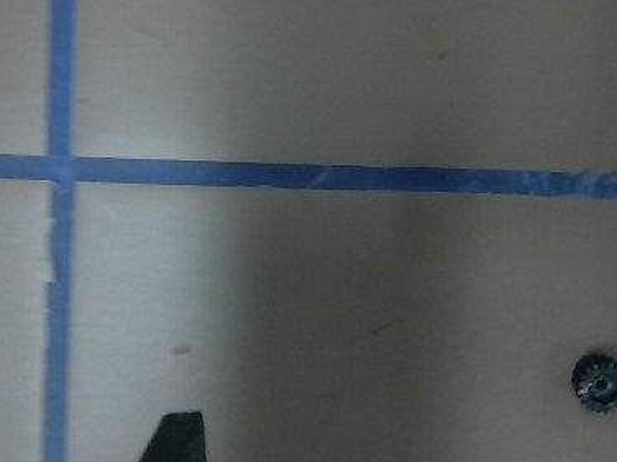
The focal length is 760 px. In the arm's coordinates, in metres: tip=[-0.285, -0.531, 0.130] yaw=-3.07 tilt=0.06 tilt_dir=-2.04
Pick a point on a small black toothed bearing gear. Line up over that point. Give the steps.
Small black toothed bearing gear: at (601, 385)
Where the gripper would land: (394, 270)
Gap right in the picture ~ 0.085 m
Gap up in the picture ~ -0.050 m
Picture right, in the arm's axes = (cos(yaw), sin(yaw)) = (cos(-3.07), sin(-3.07)) = (-0.997, -0.072)
Picture up, in the arm's axes = (-sin(yaw), cos(yaw)) = (0.072, -0.997)
Move = gap right * picture right + gap up * picture up = 0.085 * (-0.997, -0.072) + (-0.050) * (0.072, -0.997) = (-0.088, 0.044) m
Goal = tip + move = (-0.285, -0.531) + (-0.088, 0.044) = (-0.373, -0.487) m
Length of the move = sqrt((-0.088)**2 + 0.044**2) = 0.098 m
Already lined up (within 0.02 m)? 0.098 >= 0.02, so no
